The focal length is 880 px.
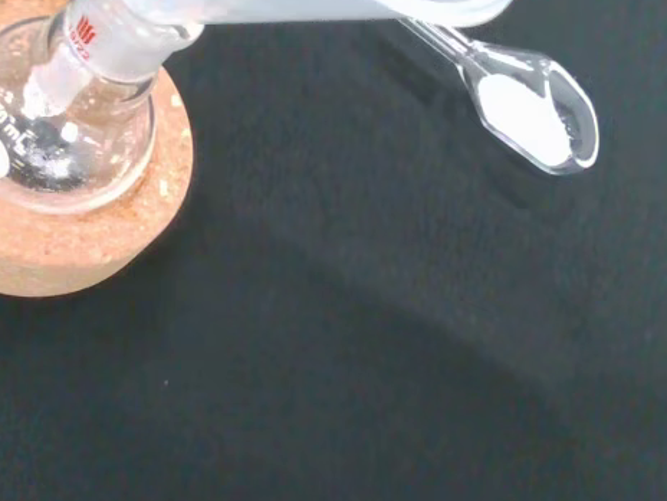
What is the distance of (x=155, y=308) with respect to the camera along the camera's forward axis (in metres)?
0.260

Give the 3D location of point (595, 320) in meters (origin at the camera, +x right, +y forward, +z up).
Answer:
(0.107, 0.359, -0.029)

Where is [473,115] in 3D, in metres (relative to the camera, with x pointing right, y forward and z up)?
(0.056, 0.355, 0.054)

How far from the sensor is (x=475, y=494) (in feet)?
0.994

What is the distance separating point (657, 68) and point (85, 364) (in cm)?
31.6

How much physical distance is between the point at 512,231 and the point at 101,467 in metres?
0.186

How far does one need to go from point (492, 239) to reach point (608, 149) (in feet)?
0.295

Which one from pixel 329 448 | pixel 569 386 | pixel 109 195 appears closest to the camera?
pixel 109 195

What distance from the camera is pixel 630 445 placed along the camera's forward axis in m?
0.350

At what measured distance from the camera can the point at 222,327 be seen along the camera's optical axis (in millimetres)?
270

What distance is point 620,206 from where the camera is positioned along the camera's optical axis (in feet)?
1.273

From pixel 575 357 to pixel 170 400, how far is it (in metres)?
0.171

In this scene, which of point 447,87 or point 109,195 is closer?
point 109,195

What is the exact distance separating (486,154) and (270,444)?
0.500ft

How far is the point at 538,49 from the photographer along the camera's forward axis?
0.388 meters

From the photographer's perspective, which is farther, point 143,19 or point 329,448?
point 329,448

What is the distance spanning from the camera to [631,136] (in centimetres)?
40.6

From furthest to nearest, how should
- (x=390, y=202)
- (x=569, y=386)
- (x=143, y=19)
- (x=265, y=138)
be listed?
(x=569, y=386)
(x=390, y=202)
(x=265, y=138)
(x=143, y=19)

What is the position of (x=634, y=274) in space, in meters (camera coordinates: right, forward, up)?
(0.129, 0.380, -0.010)

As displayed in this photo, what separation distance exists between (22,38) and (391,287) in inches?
5.86

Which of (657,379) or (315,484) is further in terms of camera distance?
(657,379)

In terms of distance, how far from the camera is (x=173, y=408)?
0.255m

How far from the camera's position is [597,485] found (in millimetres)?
335
